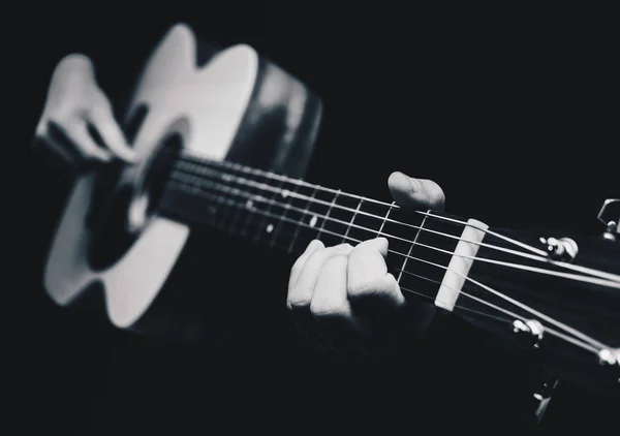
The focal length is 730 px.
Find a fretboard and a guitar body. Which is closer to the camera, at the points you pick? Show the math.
Fretboard: at (309, 217), depth: about 55.9 cm
Guitar body: at (202, 126), depth: about 76.4 cm
Comparison: 55.9 < 76.4
Closer to the camera: fretboard
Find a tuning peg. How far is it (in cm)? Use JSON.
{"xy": [610, 218], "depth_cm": 39.8}
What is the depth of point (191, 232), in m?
0.674
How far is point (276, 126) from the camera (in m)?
0.731
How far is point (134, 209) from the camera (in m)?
0.786
